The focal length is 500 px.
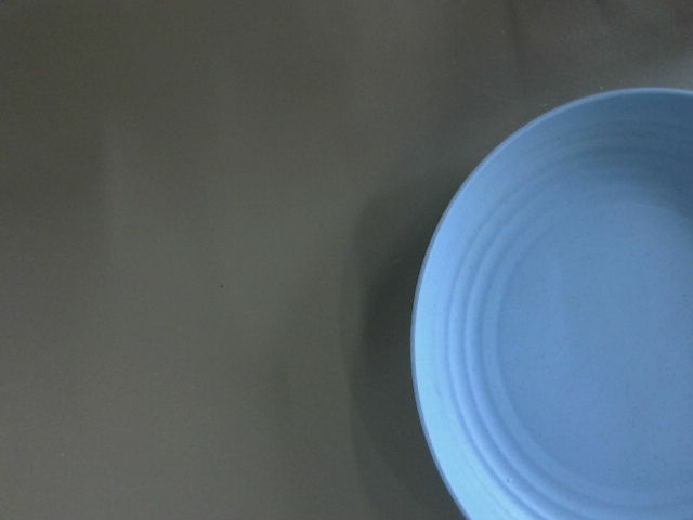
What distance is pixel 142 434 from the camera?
22.3 cm

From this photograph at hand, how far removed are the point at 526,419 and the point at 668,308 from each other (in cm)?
8.8

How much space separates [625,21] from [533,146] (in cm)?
9.9

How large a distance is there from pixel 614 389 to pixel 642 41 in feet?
0.577

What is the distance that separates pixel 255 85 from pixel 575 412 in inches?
8.48

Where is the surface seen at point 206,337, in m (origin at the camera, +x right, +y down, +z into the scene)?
(-0.064, 0.034, 0.229)

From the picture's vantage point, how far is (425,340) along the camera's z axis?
0.216 m

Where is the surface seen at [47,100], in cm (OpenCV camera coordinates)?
(-14.1, -7.6, 23.5)

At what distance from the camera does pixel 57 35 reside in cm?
23.9

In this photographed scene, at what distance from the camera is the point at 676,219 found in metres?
0.245

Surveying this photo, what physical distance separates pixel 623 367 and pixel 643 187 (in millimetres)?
88

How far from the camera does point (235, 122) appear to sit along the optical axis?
0.786 ft

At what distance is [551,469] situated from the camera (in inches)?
9.01

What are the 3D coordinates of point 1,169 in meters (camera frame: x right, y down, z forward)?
(-0.159, -0.043, 0.231)

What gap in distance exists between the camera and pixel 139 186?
234mm

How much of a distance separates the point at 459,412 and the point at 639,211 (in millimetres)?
132

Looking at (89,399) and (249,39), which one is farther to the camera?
(249,39)

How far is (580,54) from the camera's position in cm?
25.4

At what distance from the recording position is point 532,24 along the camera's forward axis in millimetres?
254
